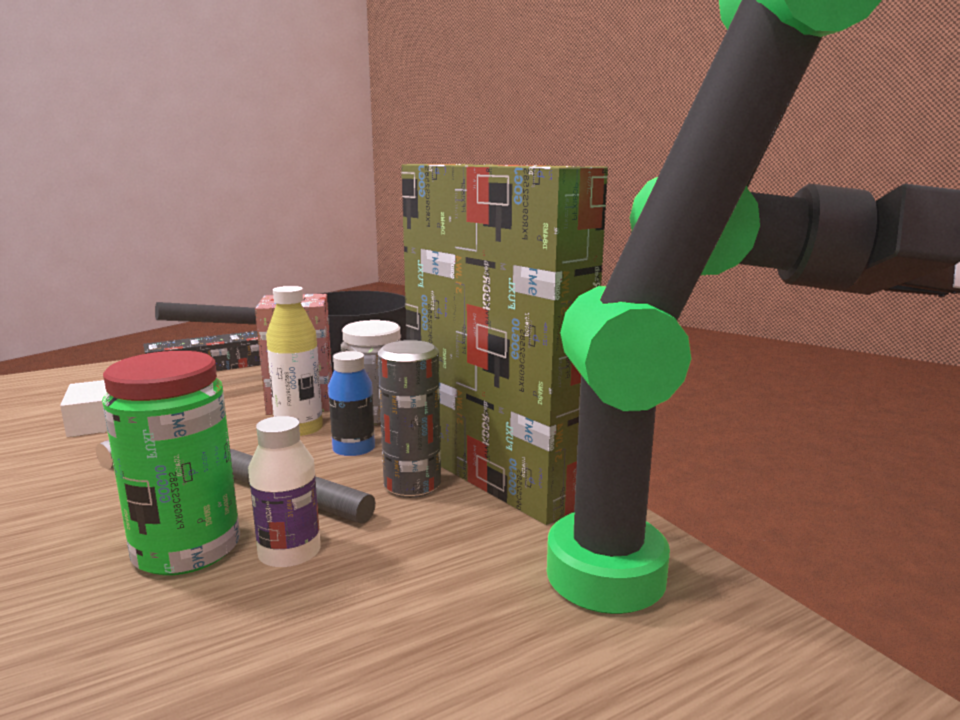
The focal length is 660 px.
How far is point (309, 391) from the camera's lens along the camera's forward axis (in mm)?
719

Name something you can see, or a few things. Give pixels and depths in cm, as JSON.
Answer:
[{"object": "can", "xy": [410, 417], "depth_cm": 56.8}]

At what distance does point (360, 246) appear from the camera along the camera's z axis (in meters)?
4.845

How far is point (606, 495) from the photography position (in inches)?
17.18

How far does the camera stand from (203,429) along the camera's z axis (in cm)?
46.5

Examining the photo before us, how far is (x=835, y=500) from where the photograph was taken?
6.098 feet

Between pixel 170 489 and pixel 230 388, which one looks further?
pixel 230 388

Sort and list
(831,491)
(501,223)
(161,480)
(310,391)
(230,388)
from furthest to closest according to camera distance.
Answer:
(831,491) > (230,388) > (310,391) > (501,223) > (161,480)

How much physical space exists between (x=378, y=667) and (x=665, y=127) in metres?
3.627

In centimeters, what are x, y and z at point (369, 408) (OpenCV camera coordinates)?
(-11.3, 4.9, 67.6)

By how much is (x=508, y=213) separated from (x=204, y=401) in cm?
26.2

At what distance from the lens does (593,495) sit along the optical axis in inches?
17.37

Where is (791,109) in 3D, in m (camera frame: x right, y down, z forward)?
(1.501, -1.207, 3.198)

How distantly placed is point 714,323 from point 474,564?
135.23 inches

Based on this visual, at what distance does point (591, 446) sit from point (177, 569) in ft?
1.013

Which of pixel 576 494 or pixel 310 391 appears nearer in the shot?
pixel 576 494

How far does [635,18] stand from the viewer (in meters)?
3.514

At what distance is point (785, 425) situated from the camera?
7.795 ft
